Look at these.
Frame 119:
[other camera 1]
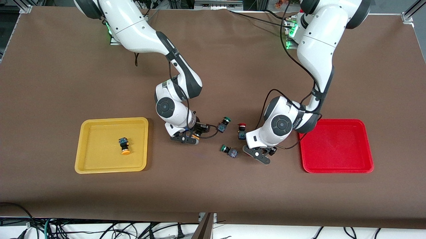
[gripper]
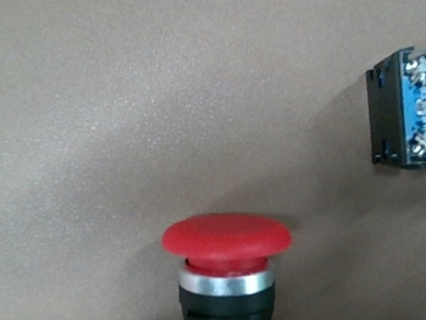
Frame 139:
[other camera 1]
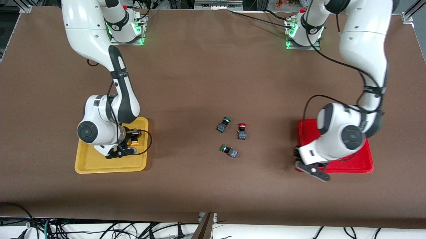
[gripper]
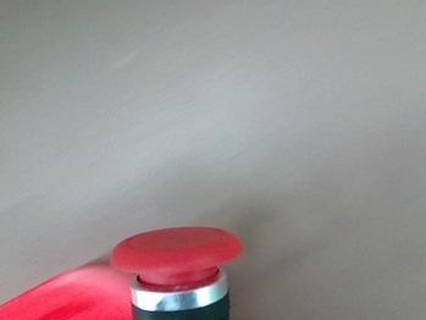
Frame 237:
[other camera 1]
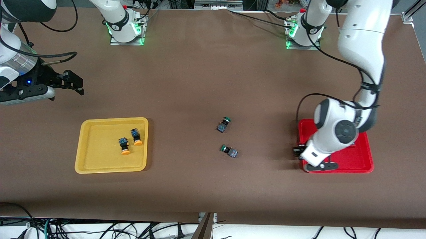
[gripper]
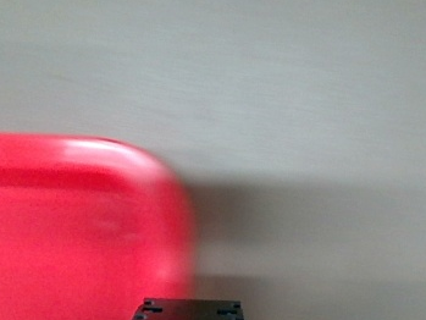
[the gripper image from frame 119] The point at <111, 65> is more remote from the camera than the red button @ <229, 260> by 2.8cm.
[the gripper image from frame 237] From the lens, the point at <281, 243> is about 22.0cm away.
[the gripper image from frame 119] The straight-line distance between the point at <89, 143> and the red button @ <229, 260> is 6.3cm.
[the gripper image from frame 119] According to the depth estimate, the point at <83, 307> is 15.9cm from the camera.
